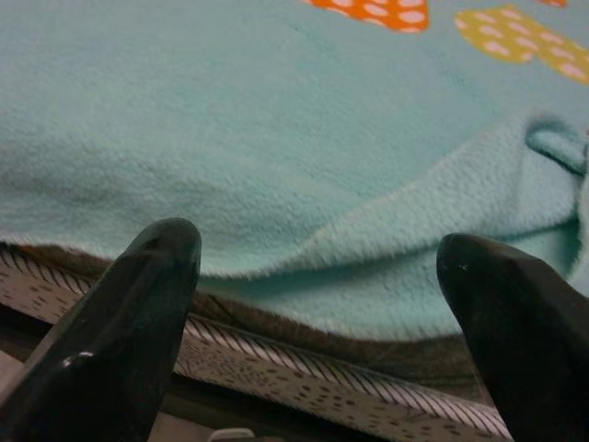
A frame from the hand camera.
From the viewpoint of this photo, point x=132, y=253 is 7.5 cm away.
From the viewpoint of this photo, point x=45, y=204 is 13.6 cm away.
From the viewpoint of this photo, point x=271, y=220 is 13.6 cm away.
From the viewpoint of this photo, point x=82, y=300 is 6.5 cm away.
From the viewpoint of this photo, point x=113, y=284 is 6.6 cm away.
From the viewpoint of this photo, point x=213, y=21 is 21.3 cm away.
